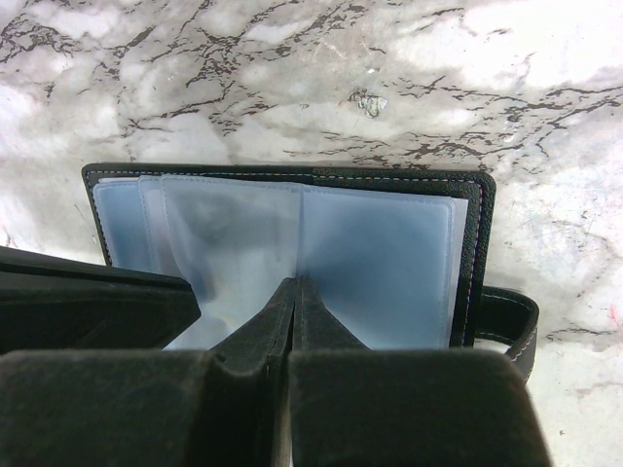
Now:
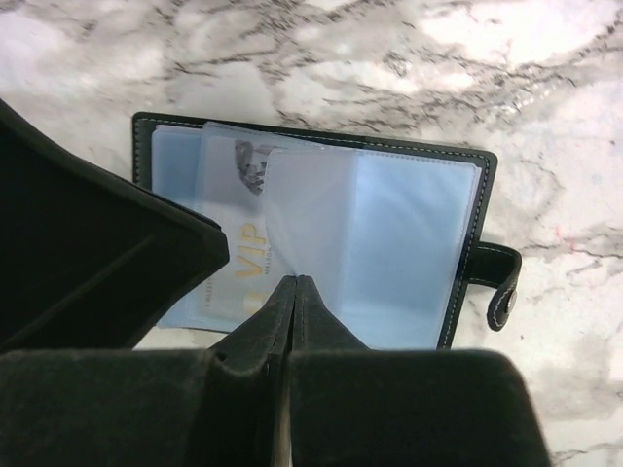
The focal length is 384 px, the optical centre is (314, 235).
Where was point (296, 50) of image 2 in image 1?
[245, 95]
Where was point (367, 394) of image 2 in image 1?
on the gripper
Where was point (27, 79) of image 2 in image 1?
[14, 143]
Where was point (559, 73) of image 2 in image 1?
[614, 98]
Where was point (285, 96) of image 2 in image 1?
[241, 149]
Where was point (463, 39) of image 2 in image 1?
[457, 61]
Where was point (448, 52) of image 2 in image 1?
[435, 81]
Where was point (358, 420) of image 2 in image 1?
on the gripper
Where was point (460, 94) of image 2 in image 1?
[457, 137]
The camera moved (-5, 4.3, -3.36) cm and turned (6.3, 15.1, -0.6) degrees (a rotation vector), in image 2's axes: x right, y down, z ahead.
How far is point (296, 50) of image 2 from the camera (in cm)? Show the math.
Same point in image 1: (245, 95)
Lens distortion: small
Corrected for the turn = (245, 95) rotated by (-6.3, -15.1, 0.6) degrees = (139, 130)
Disparity in x = 139 - 296 = -157 px
Pixels from centre = 139 - 314 = -175 px
Depth = (focal length * move right - pixels from centre * move ahead) / disparity = (384 * (-5) - (-175) * (-3.36)) / (-157) = (-1920 - 588) / (-157) = -2508 / (-157) = 16.0 cm
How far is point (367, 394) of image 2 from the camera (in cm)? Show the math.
Same point in image 1: it moves with the camera, so can't triangulate
Estimated depth: about 3.2 cm
